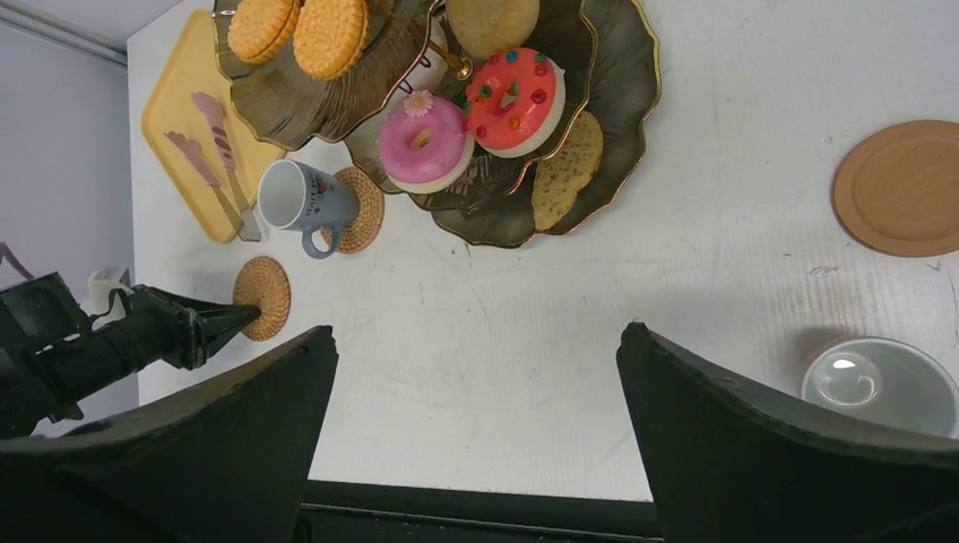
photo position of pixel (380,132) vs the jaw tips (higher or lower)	higher
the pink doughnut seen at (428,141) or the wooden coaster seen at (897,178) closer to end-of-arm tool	the pink doughnut
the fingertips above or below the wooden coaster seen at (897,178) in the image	below
